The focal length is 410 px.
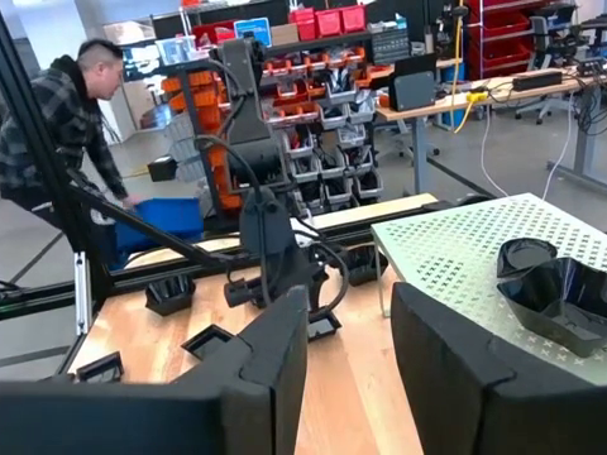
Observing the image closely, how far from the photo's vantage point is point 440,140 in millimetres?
4035

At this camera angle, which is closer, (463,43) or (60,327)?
(60,327)

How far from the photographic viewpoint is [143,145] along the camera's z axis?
515.2 cm

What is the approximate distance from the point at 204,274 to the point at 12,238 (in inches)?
136.41

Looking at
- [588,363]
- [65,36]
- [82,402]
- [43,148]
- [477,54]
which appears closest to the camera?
[82,402]

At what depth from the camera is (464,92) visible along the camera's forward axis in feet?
7.67

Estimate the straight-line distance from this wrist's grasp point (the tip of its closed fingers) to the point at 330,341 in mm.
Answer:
497

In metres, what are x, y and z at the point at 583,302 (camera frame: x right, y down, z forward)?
(0.241, 0.065, 0.346)

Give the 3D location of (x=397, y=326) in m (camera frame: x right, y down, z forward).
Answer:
(0.022, 0.024, 0.097)

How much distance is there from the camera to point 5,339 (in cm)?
223.5

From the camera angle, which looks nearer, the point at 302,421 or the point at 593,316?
the point at 593,316

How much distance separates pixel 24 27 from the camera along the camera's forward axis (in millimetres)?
4589

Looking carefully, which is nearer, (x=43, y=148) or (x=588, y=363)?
(x=588, y=363)

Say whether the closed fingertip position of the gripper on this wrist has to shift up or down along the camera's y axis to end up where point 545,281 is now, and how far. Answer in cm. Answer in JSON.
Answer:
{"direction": "down", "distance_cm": 2.9}

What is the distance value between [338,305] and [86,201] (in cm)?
47.7

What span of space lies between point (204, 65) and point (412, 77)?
120.3cm

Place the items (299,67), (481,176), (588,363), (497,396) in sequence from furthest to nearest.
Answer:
(481,176) → (299,67) → (588,363) → (497,396)

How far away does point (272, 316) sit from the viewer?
0.275 feet

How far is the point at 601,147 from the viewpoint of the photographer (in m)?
3.23

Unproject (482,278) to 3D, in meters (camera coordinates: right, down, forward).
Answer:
(0.180, 0.052, 0.409)

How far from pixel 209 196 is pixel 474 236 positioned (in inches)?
96.77

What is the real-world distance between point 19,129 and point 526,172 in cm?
318.9

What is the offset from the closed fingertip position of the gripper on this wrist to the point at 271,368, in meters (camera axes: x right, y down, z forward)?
(-0.016, 0.003, -0.047)

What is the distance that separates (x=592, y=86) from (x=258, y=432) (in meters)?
2.85

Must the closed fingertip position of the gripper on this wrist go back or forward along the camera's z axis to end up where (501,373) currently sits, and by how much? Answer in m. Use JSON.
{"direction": "back", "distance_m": 0.049}

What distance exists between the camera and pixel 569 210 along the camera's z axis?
245.6cm

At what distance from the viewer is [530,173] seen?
9.791 ft
